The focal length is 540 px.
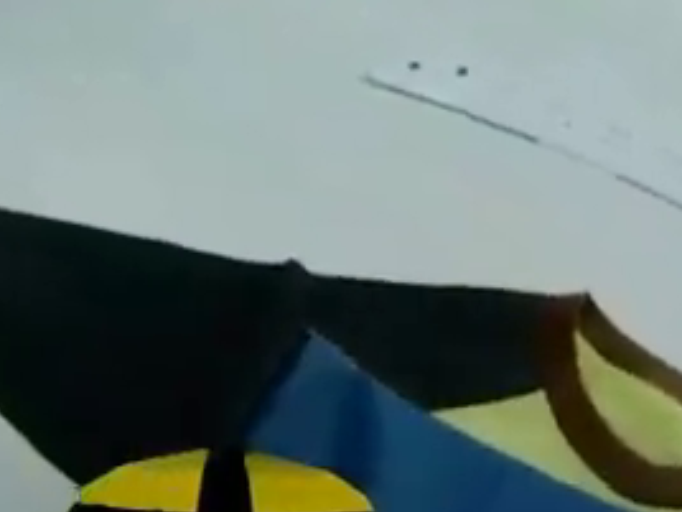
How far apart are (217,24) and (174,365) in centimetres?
31.0

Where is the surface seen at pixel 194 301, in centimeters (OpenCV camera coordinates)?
(-7.1, 2.3, 25.9)

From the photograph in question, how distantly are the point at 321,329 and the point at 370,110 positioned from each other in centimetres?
15.8

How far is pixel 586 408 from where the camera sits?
0.699 feet

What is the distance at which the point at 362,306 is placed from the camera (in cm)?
25.3

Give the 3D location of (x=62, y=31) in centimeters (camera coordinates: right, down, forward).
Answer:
(-27.0, -22.4, 45.1)

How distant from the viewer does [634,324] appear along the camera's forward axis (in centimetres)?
23.7

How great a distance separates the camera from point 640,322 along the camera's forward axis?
0.238 m

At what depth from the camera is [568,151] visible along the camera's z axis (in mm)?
305

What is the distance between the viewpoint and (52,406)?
0.226 meters

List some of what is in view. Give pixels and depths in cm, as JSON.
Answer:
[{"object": "dark sleeve", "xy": [108, 327], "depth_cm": 25.2}, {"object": "brown collar", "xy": [655, 403], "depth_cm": 20.9}, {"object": "table", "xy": [209, 34], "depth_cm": 41.3}]

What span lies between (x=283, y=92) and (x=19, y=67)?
278 mm

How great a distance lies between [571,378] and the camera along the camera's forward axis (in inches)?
8.74

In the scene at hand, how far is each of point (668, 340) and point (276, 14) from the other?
0.377 meters

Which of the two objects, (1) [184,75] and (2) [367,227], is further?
(1) [184,75]

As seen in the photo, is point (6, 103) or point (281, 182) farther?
point (6, 103)

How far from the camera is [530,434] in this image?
209 millimetres

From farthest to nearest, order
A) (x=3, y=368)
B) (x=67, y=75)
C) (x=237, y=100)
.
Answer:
1. (x=67, y=75)
2. (x=237, y=100)
3. (x=3, y=368)
